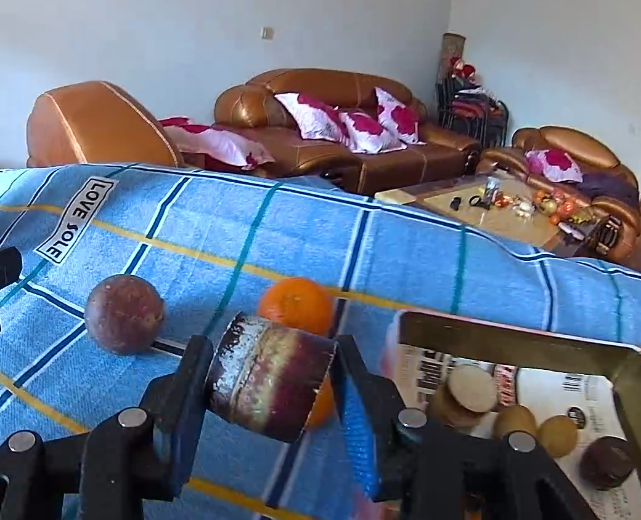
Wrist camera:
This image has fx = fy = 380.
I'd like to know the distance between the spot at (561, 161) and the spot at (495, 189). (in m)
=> 1.848 m
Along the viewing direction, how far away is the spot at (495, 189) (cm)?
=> 158.1 cm
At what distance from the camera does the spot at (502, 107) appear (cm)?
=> 350.3 cm
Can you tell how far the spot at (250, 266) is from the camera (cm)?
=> 27.1 cm
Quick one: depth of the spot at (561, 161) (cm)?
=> 274.8 cm
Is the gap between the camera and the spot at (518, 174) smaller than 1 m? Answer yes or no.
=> no
